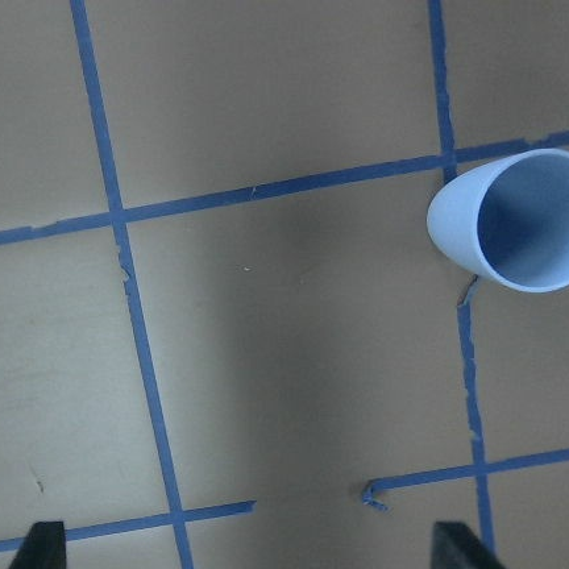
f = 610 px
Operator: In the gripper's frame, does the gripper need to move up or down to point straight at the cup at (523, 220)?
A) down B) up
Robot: B) up
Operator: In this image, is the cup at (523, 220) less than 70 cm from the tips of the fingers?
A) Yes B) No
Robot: A) Yes
